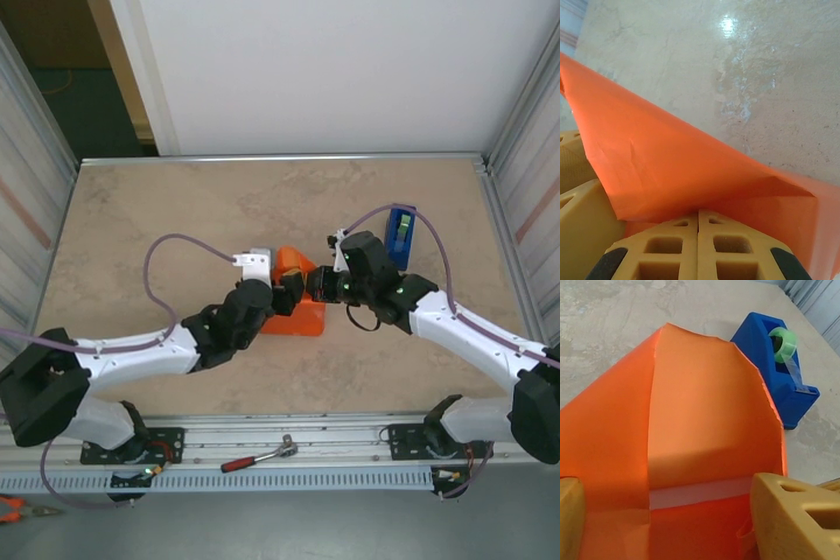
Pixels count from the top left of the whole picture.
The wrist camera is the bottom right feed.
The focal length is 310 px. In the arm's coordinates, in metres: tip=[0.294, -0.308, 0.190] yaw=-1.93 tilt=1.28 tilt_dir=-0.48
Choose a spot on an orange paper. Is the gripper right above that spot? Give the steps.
Orange paper: at (690, 394)
Spot straight below the gripper: (665, 488)
Offset right in the picture ≈ 0.001 m
Offset up in the picture ≈ 0.024 m
Picture right, in the arm's axes = (cos(yaw), sin(yaw)) = (cos(-1.93), sin(-1.93)) = (-0.352, -0.936)
Picture up, in the arm's axes = (-sin(yaw), cos(yaw)) = (0.936, -0.352)
Move = offset right × picture right + offset up × picture up = 0.001 × (-0.352, -0.936) + 0.024 × (0.936, -0.352) = (0.022, -0.009) m
New position = tip + move = (0.294, -0.308) + (0.022, -0.009) = (0.316, -0.317) m
Length of the move = √(0.022² + (-0.009)²) = 0.024 m
Lined up (within 0.02 m)? 0.024 ≥ 0.02, so no
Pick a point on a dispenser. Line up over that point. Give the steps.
Dispenser: at (773, 366)
Spot straight below the gripper: (665, 488)
Offset right in the picture ≈ 0.187 m
Offset up in the picture ≈ 0.241 m
Picture right, in the arm's axes = (cos(yaw), sin(yaw)) = (cos(-1.93), sin(-1.93)) = (-0.352, -0.936)
Picture up, in the arm's axes = (-sin(yaw), cos(yaw)) = (0.936, -0.352)
Move = offset right × picture right + offset up × picture up = 0.187 × (-0.352, -0.936) + 0.241 × (0.936, -0.352) = (0.160, -0.260) m
New position = tip + move = (0.294, -0.308) + (0.160, -0.260) = (0.454, -0.568) m
Length of the move = √(0.160² + (-0.260)²) = 0.305 m
Already lined up (within 0.02 m)? 0.305 ≥ 0.02, so no
